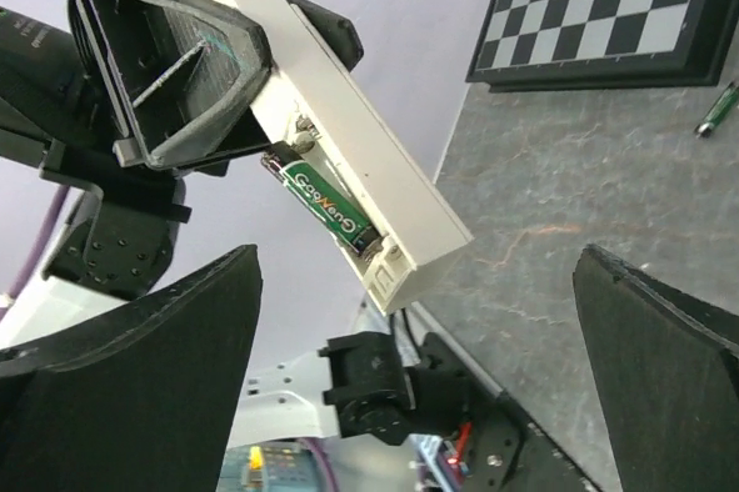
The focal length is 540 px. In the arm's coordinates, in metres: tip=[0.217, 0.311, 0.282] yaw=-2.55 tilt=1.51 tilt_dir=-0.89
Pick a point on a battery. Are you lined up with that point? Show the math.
Battery: at (725, 101)
Going straight down, the gripper lands at: (417, 254)
Offset right in the picture ≈ -0.009 m (as if seen from straight overhead; perspective puts the point's pixel right of the landing spot)
Offset up in the picture ≈ 0.194 m
Picture right, in the arm's axes = (cos(yaw), sin(yaw)) = (cos(-2.55), sin(-2.55)) = (-0.830, -0.558)
Picture up, in the arm's axes = (-sin(yaw), cos(yaw)) = (0.558, -0.830)
Move = offset right · picture right + offset up · picture up = -0.009 · (-0.830, -0.558) + 0.194 · (0.558, -0.830) = (0.116, -0.156) m
New position = tip + move = (0.217, 0.311) + (0.116, -0.156) = (0.333, 0.155) m
Length of the move = √(0.116² + (-0.156)²) = 0.194 m
Lined up (within 0.02 m)? 0.194 ≥ 0.02, so no
